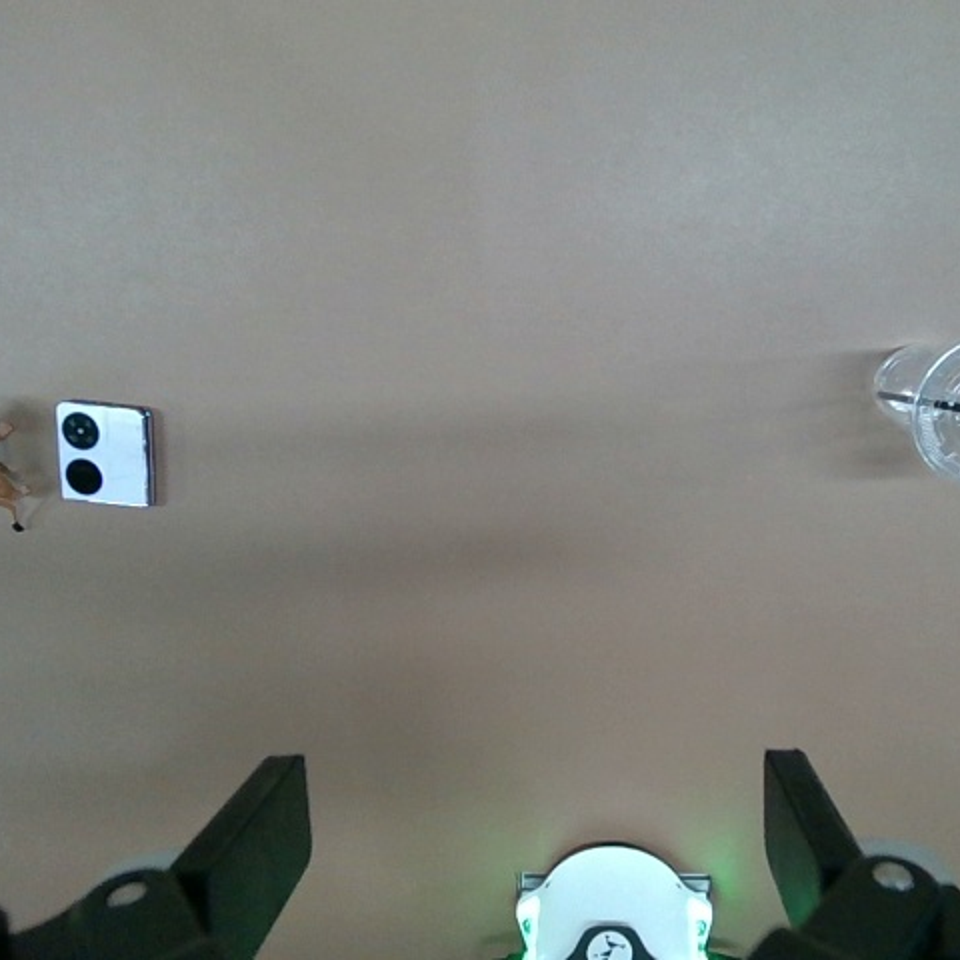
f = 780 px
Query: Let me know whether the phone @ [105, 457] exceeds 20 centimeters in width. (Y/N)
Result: N
